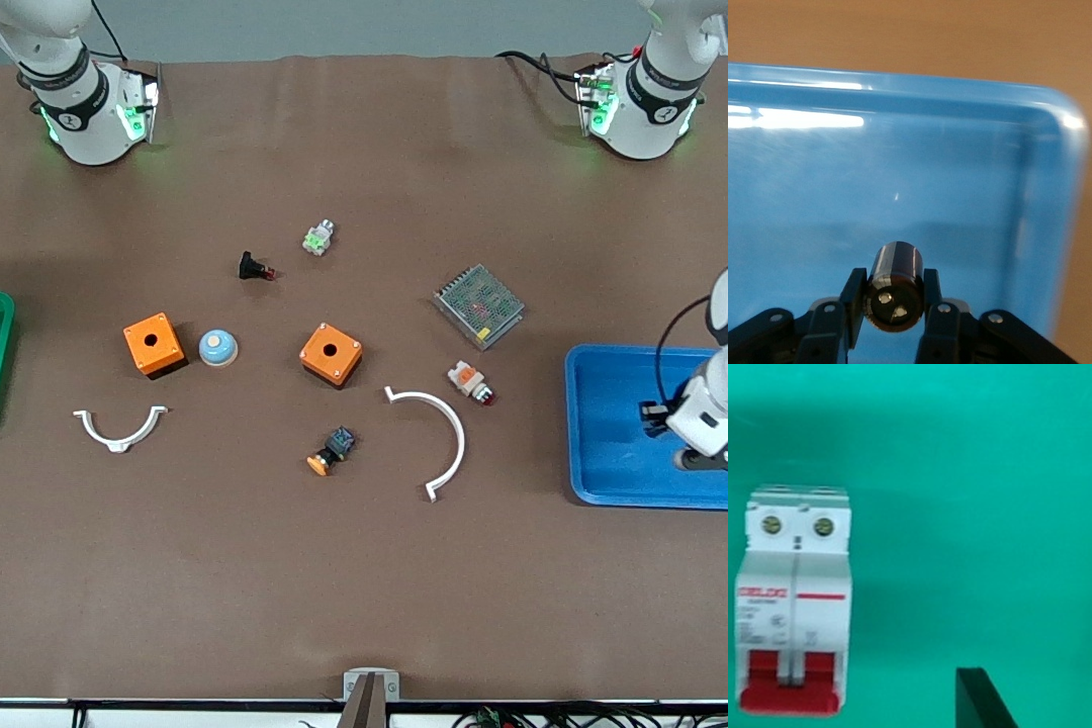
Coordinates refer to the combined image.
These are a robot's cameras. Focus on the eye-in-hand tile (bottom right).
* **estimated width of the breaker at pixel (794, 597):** 36 mm
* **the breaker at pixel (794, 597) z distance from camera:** 177 mm
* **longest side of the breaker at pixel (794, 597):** 77 mm
